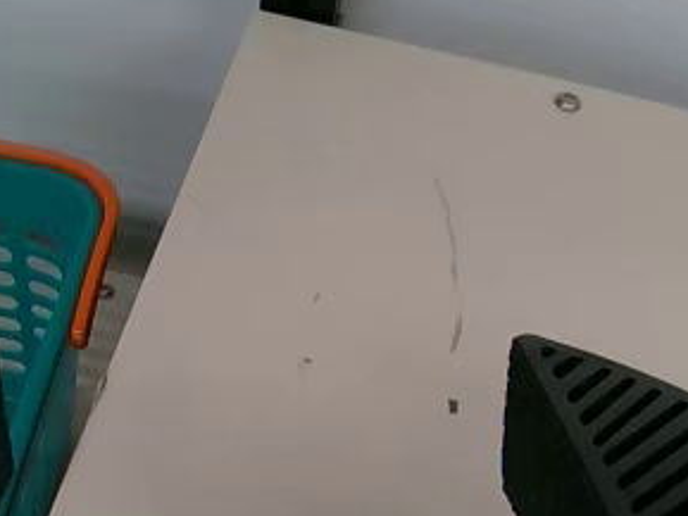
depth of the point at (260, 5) About 20.2 inches
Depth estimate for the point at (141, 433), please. About 12.7 inches
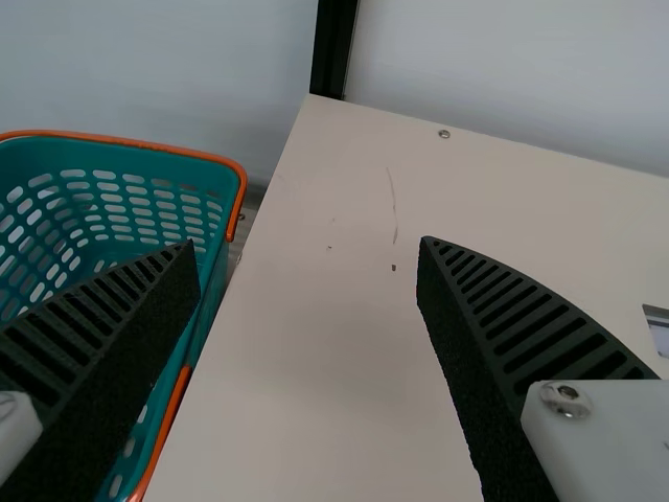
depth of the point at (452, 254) About 4.4 inches
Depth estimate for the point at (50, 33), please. About 21.3 inches
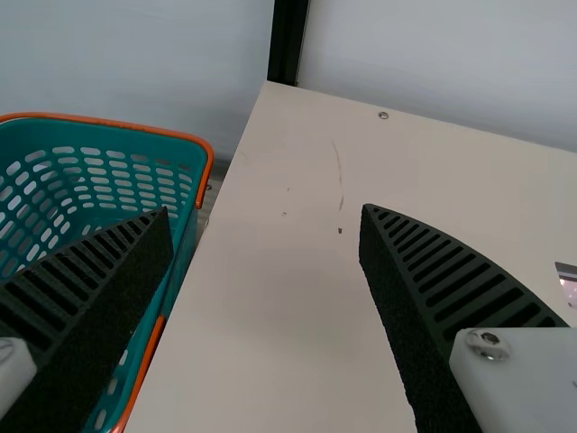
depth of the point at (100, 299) About 3.4 inches
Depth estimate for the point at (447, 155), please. About 17.7 inches
